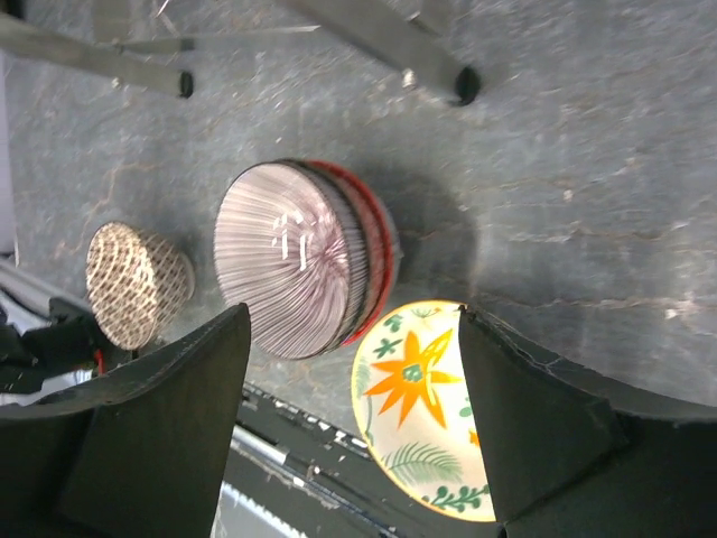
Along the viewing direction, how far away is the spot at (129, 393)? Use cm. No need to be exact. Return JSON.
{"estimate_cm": 8}
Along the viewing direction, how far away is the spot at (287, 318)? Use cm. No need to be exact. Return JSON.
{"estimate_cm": 26}
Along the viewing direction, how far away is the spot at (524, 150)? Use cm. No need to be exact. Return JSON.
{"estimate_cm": 25}
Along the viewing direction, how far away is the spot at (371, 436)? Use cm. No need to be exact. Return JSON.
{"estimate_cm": 27}
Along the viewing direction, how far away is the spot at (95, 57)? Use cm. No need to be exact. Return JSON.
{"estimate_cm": 32}
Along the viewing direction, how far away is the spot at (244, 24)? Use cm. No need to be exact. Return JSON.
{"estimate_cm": 35}
